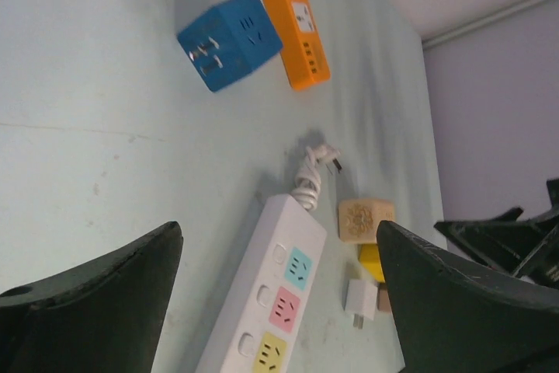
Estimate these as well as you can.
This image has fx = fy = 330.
Using top-left origin pixel coordinates, which of the blue cube at pixel column 230, row 42 or the beige cube plug at pixel column 362, row 213 has the minimum vertical coordinate?
Answer:
the blue cube
A laser rangefinder at the camera fires one pulse that strikes both the beige cube plug at pixel column 362, row 213 and the blue cube at pixel column 230, row 42. Does the reflection off the beige cube plug at pixel column 362, row 213 come back earlier?
Answer:
no
Which would a tape measure from the camera show a smaller reading for, the beige cube plug at pixel column 362, row 213 or the blue cube at pixel column 230, row 42?
Answer:
the blue cube
To tow the beige cube plug at pixel column 362, row 213 over to the blue cube at pixel column 230, row 42, which way should the robot drag it, left or right?
Answer:
left
If the beige cube plug at pixel column 362, row 213 switched sides relative to the gripper, would it end up on the camera's right?
Answer:
no
If objects in the photo were listed from top to bottom, which of the beige cube plug at pixel column 362, row 213 or the blue cube at pixel column 230, row 42 would come later?
Answer:
the beige cube plug
